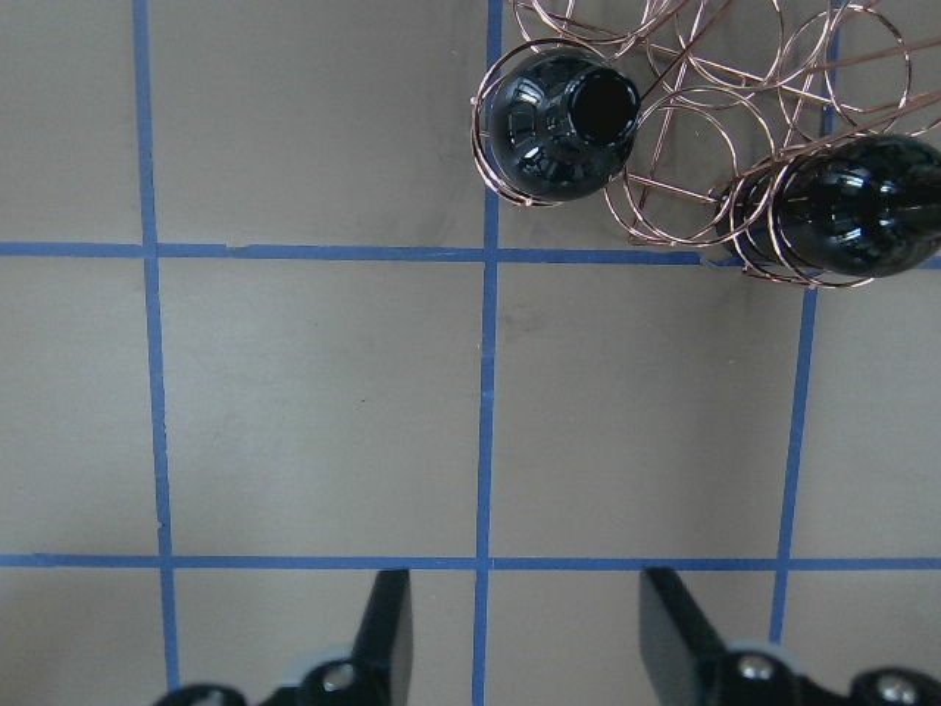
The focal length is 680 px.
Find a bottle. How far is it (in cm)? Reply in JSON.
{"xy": [563, 111], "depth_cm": 24.1}
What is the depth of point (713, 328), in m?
0.51
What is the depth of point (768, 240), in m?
0.41
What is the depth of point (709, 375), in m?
0.51
